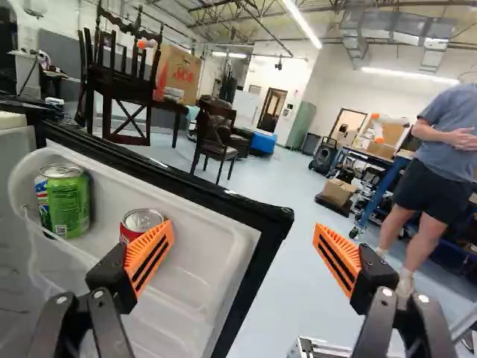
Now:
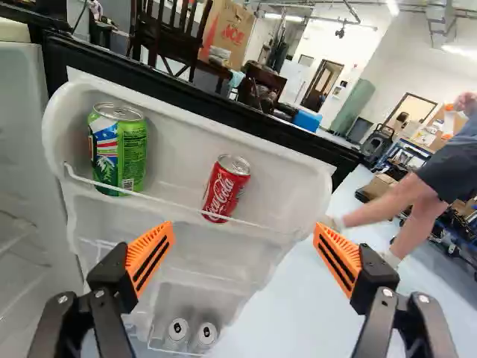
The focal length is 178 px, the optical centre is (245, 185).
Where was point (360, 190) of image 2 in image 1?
[318, 195]
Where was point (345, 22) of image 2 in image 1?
[281, 56]
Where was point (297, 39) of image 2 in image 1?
[244, 72]
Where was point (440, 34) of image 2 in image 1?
[358, 59]
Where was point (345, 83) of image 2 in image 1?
[291, 105]
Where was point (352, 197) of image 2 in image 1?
[313, 202]
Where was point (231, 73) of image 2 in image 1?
[187, 108]
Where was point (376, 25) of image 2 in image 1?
[307, 57]
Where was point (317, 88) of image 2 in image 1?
[269, 111]
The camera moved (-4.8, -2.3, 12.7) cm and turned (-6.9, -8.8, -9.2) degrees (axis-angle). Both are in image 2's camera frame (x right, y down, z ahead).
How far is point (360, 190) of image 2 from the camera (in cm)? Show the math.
In image 1: (318, 195)
Lens distortion: small
Corrected for the turn = (318, 195) rotated by (6.9, 8.8, 9.2) degrees = (351, 188)
Disparity in x = 351 - 360 = -9 px, too small to triangulate
Depth: about 246.6 cm
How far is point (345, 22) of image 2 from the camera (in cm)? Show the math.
In image 1: (281, 56)
Lens distortion: too large to triangulate
Depth: about 485.0 cm
